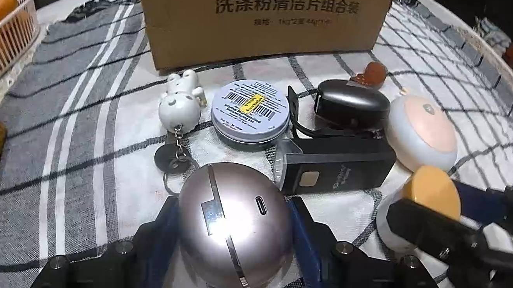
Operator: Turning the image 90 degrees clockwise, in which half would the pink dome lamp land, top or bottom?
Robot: bottom
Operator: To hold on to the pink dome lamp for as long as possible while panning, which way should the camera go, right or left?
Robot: right
